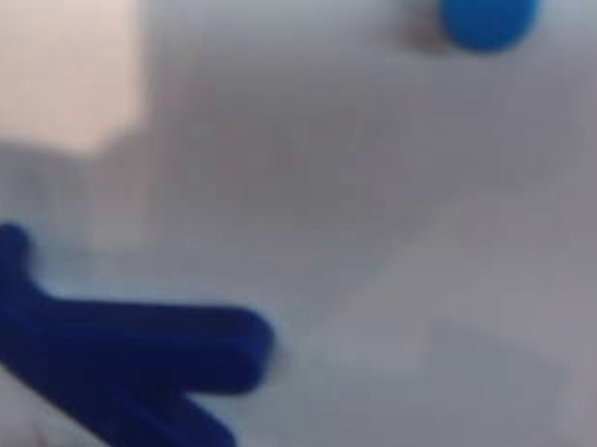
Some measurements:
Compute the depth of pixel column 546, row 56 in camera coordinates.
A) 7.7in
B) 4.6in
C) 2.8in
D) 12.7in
C)
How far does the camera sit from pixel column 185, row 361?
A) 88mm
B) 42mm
A)
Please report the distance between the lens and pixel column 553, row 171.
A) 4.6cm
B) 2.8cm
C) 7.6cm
C)
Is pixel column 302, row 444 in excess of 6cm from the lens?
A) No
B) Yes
B)
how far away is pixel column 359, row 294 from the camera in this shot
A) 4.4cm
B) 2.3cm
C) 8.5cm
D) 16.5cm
C)
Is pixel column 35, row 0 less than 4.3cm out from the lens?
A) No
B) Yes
A)
